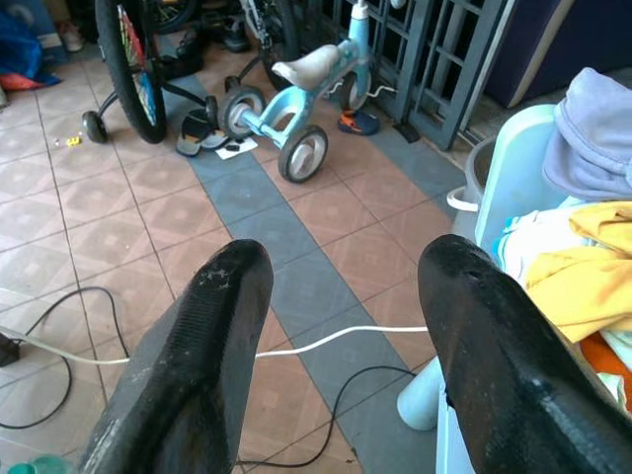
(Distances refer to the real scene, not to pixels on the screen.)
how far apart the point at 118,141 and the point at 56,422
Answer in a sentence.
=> The distance of the point at 118,141 from the point at 56,422 is about 31.0 inches.
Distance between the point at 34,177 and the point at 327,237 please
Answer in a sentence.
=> Measured point to point, the point at 34,177 and the point at 327,237 are 32.9 inches apart.
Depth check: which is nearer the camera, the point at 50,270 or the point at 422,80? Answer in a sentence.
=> The nearer to the camera, of the point at 50,270 and the point at 422,80, is the point at 50,270.
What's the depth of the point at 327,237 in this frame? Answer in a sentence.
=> From the viewpoint of this photo, the point at 327,237 is 40.4 inches away.
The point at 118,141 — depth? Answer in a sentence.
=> The distance between the lens and the point at 118,141 is 47.5 inches.
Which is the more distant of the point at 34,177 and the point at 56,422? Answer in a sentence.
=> Between the point at 34,177 and the point at 56,422, the one lying at greater depth is the point at 34,177.
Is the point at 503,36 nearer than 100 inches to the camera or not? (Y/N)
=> Y
